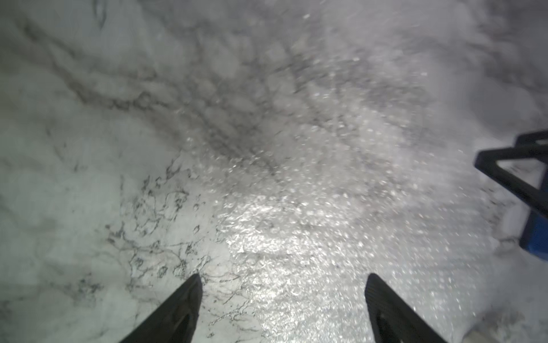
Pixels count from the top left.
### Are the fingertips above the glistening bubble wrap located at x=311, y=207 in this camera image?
No.

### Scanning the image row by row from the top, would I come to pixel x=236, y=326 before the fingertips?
No.

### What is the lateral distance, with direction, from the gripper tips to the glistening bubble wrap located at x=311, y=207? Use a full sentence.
The lateral move that lines the hand up with the glistening bubble wrap located at x=311, y=207 is 31 mm right.

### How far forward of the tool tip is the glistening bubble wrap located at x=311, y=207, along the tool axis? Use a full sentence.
Measured along the approach axis, the fingertips are short of the glistening bubble wrap located at x=311, y=207 by 85 mm.

